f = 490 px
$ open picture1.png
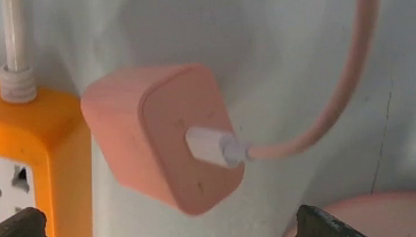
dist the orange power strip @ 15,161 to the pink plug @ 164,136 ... 0.07 metres
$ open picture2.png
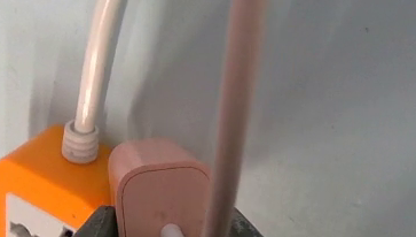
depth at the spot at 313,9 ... 0.14 metres
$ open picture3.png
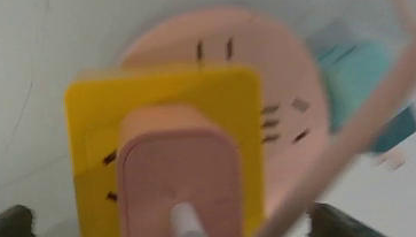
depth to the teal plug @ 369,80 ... 0.22 metres
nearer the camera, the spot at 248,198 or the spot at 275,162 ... The spot at 248,198
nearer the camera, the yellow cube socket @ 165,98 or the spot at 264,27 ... The yellow cube socket @ 165,98
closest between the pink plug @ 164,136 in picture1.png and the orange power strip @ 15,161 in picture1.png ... The pink plug
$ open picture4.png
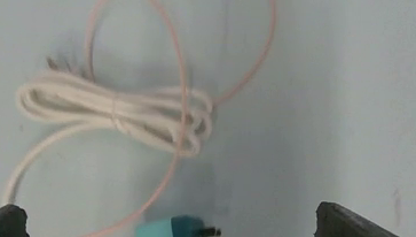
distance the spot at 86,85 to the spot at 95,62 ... 0.05 metres
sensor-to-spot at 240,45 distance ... 0.42 metres
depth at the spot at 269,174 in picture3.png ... 0.22 metres
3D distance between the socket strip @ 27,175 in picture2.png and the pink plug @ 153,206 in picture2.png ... 0.06 metres
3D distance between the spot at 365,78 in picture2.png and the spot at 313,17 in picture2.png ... 0.02 metres
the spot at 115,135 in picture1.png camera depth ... 0.15 metres
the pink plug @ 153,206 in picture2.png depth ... 0.13 metres
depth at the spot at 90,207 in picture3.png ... 0.14 metres
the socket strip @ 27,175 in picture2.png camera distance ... 0.17 metres
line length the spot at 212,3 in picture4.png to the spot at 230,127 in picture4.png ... 0.11 metres
